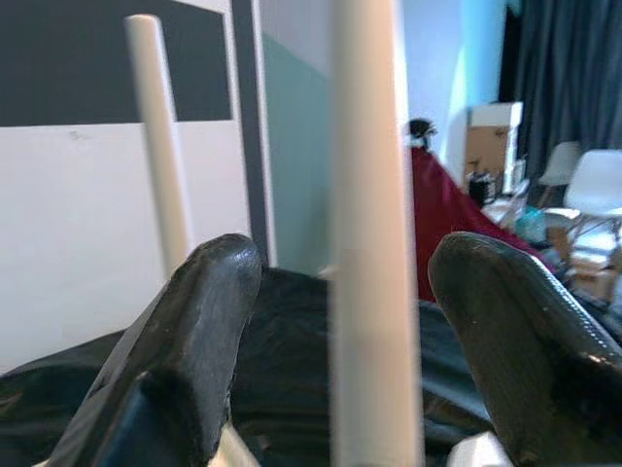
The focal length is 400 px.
please estimate depth for the point at <509, 359>
A rough figure will do.
=> 7 cm
Depth-wise, the point at <233, 305> or the point at <253, 69>: which comes first?
=> the point at <233, 305>
Work out how far the point at <536, 333> is from the camera's viewpoint. A rough figure will do.
=> 6 cm
